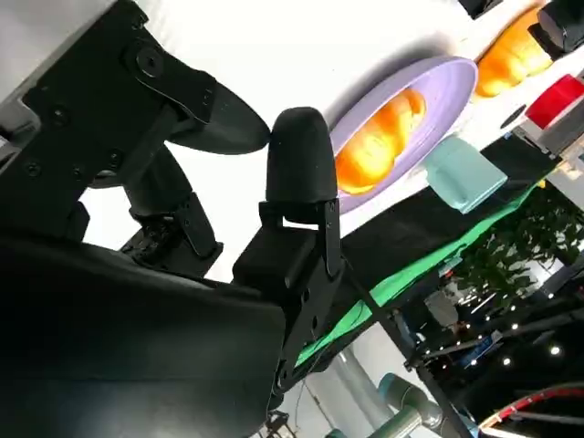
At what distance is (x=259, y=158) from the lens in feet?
0.857

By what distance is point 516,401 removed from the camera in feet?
15.207

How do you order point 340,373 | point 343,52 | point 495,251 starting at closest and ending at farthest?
point 343,52, point 340,373, point 495,251

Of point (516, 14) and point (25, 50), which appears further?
point (516, 14)

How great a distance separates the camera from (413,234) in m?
0.970

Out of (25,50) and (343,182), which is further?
(343,182)

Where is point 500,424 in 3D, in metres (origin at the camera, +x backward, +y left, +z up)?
(-4.668, -2.743, -2.678)

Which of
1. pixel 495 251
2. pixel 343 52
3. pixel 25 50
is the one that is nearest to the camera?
pixel 25 50

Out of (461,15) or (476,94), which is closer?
(461,15)

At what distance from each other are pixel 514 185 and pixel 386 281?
48.3cm

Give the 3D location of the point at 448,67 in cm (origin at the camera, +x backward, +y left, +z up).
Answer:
(-30.2, -13.3, 13.3)

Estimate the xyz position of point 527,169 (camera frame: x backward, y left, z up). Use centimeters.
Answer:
(-104.0, -69.0, 15.6)

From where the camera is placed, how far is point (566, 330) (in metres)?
4.516

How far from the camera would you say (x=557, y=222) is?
409.7 centimetres

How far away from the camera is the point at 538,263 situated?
14.324ft

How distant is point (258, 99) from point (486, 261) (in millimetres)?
4773

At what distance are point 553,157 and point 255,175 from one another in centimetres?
115.0

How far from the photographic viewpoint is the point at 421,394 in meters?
1.342

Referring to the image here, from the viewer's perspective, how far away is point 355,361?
1678 mm

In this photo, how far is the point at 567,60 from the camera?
0.580 m

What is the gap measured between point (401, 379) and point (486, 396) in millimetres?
4518

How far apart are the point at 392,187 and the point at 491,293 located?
191.98 inches

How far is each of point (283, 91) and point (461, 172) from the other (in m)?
0.362
